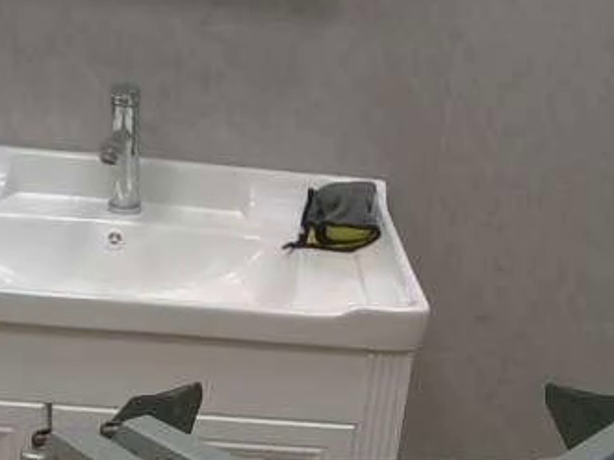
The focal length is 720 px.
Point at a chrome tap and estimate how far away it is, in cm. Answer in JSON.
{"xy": [119, 151], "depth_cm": 104.2}
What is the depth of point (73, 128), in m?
1.126
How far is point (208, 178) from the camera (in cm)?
114.0
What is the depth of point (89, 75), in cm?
110.2
